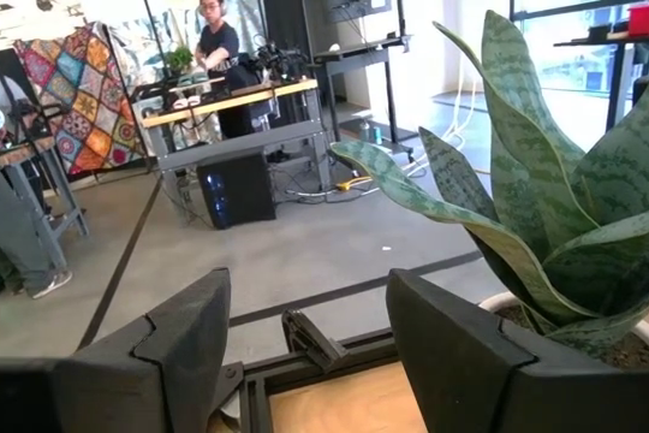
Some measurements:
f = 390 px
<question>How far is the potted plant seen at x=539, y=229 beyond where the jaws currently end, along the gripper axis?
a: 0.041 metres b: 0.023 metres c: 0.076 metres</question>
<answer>c</answer>
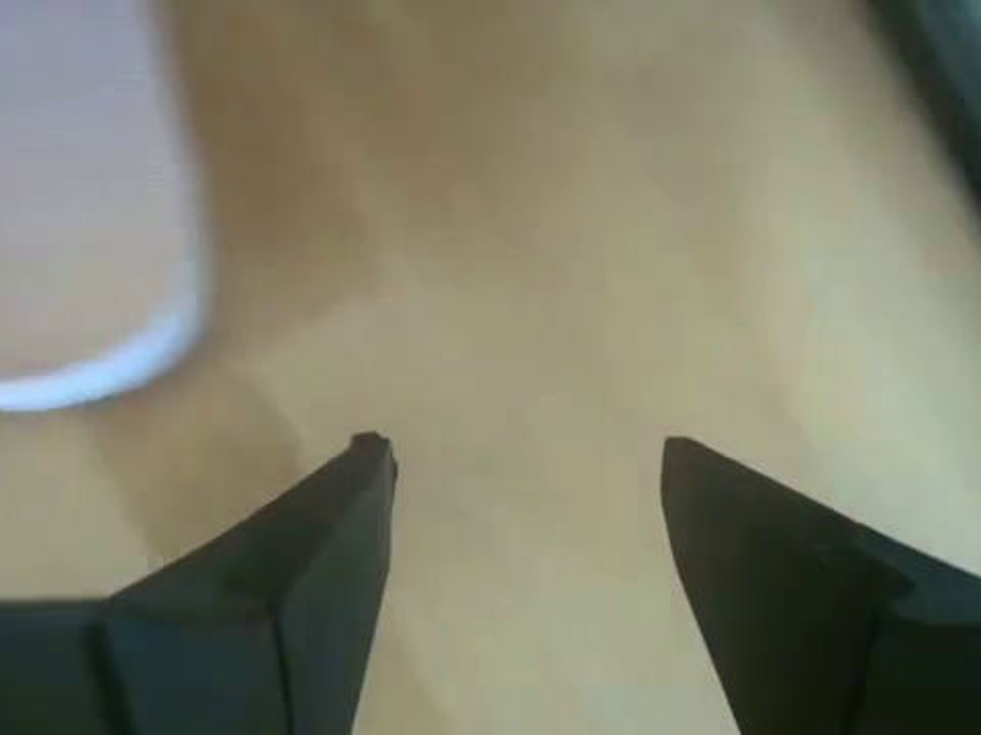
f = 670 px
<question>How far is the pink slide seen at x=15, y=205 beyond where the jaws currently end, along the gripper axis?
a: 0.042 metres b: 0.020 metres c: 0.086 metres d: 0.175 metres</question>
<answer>c</answer>
